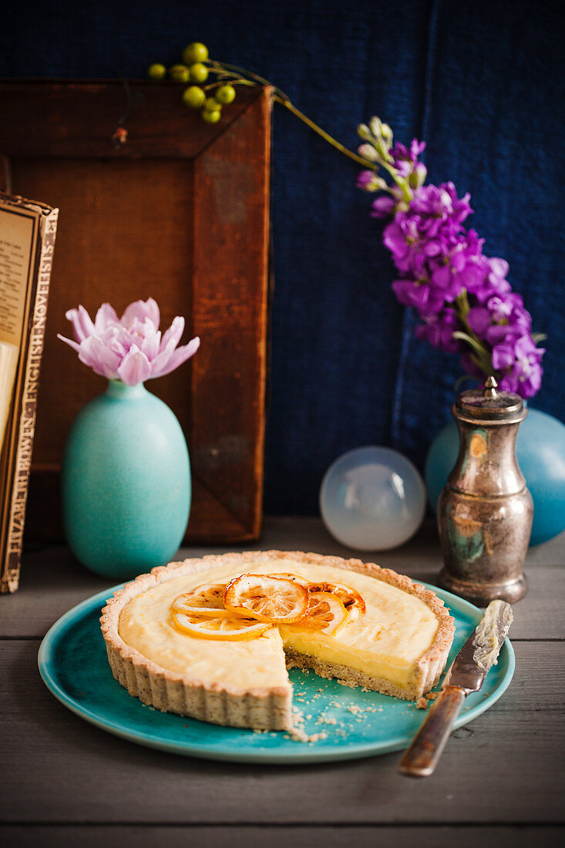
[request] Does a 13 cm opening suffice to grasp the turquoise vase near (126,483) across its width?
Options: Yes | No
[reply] Yes
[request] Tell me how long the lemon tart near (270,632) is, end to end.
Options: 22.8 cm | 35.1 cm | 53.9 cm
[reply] 22.8 cm
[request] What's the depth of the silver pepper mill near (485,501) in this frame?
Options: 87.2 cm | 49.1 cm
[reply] 87.2 cm
